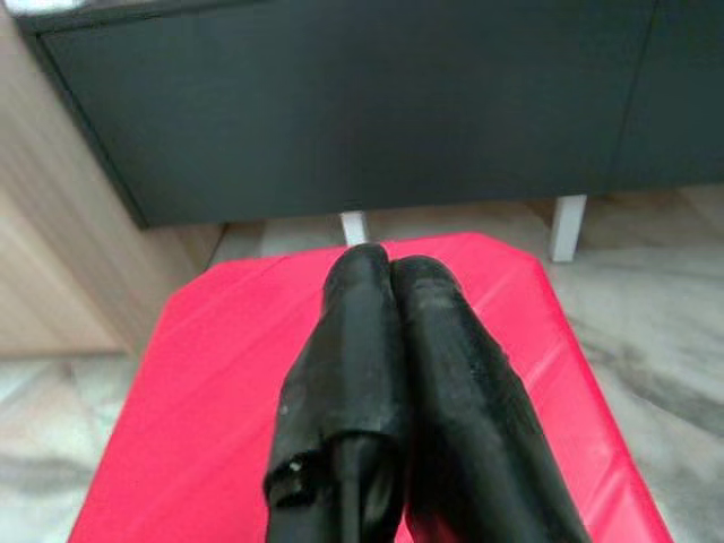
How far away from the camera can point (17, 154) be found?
23.31 inches

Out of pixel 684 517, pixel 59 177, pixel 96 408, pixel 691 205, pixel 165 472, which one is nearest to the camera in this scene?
pixel 165 472

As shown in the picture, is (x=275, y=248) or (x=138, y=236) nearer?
(x=138, y=236)

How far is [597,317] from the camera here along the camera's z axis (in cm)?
79.8

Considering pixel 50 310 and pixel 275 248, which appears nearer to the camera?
pixel 50 310

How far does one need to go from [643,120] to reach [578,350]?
20.18 inches

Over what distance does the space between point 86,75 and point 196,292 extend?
46.6 centimetres

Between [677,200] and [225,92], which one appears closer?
[225,92]

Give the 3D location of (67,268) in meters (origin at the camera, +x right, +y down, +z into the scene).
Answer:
(-0.420, 0.004, 0.655)

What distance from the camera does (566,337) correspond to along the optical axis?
25.6 centimetres

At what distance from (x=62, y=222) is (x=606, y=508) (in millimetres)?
721

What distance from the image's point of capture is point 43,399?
2.761 ft

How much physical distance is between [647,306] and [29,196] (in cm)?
97.0

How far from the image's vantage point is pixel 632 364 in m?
0.72

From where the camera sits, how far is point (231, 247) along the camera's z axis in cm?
110.4

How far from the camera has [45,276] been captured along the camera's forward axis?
2.182ft

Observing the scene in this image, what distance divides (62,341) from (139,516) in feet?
2.22

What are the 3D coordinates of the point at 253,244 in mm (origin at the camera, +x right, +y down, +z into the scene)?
(-257, -49, 1095)

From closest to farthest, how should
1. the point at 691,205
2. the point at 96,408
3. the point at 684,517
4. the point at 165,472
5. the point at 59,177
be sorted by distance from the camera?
1. the point at 165,472
2. the point at 684,517
3. the point at 59,177
4. the point at 96,408
5. the point at 691,205

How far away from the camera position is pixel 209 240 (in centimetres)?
105.8

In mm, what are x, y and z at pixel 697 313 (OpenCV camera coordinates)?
(567, 82, 776)

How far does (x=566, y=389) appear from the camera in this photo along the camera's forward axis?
9.01 inches

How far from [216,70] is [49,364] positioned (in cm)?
68.8
